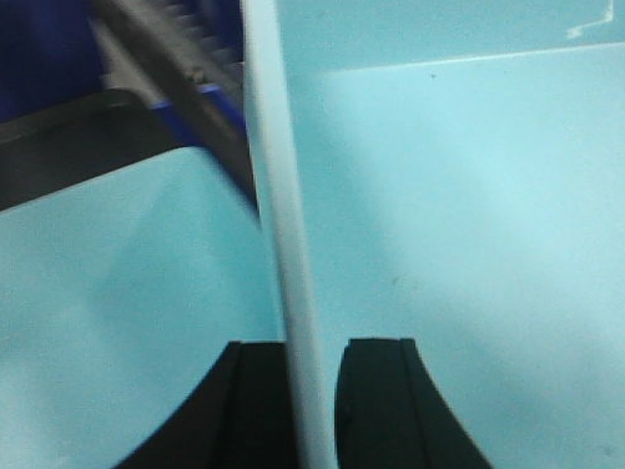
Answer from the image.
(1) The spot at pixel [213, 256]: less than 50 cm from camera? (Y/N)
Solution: Y.
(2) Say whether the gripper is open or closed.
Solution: Nearly closed, with a narrow gap
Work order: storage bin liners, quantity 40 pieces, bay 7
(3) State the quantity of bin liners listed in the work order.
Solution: The work order lists 40 pieces.
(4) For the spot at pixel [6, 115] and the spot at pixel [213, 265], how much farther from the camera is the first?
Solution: 21.8 cm.
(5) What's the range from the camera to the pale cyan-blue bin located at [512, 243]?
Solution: 19.2 cm.
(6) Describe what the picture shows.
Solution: Two black gripper fingers sit on either side of a pale cyan-blue rim, with smooth surfaces of a similar colour to the left and right and a blurry dark and deep-blue background at the upper left.
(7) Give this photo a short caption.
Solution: Black gripper fingers at a pale blue rim
